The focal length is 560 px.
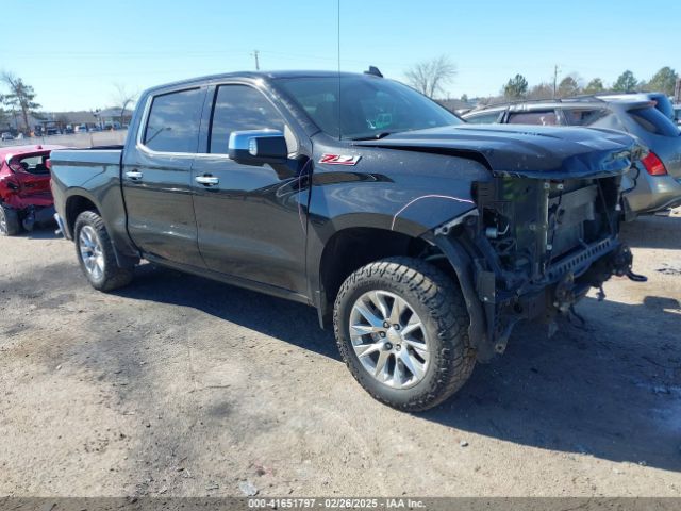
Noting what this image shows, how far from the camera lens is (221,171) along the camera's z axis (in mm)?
3986

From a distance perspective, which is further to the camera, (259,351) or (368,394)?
(259,351)

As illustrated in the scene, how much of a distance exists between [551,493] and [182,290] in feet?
14.3

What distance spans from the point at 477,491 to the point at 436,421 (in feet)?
2.01

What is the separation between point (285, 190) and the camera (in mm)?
3576

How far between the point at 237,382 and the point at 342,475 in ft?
4.08

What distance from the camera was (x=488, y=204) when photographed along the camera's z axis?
2.84 metres

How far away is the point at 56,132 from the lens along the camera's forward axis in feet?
261

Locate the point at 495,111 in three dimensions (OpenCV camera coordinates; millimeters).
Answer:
(2164, -2015, 7766)

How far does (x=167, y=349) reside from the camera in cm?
439

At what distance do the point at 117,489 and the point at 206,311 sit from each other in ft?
8.32

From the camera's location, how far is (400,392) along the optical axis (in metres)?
3.23

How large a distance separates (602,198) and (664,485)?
184 cm

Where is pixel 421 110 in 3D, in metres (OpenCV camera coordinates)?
(0.64, -1.13, 4.34)

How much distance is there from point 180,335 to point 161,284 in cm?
169

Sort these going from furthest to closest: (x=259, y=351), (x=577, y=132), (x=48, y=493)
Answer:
(x=259, y=351) → (x=577, y=132) → (x=48, y=493)

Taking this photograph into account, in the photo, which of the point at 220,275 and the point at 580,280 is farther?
the point at 220,275

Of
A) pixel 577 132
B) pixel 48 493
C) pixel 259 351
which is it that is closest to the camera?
pixel 48 493

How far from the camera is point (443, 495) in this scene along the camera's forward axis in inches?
103

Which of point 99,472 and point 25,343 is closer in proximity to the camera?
point 99,472

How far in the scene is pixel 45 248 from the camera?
858 cm

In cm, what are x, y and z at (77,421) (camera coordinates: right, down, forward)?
(-161, 101, 339)

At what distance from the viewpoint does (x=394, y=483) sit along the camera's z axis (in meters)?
2.70
